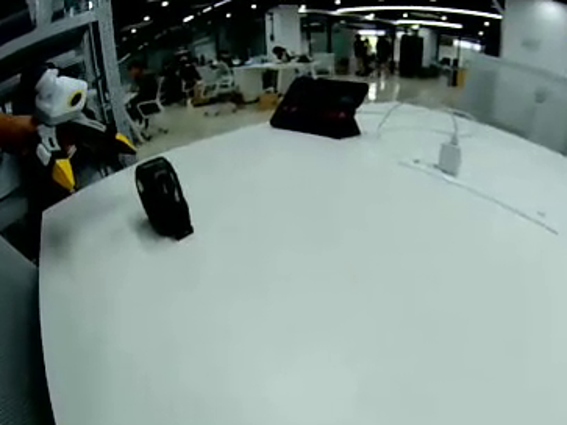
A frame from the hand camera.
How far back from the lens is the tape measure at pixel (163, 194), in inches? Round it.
15 in

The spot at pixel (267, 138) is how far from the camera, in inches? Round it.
27 in

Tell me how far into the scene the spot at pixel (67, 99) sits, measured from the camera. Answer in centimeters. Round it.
38 cm

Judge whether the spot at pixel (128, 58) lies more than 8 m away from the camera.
No

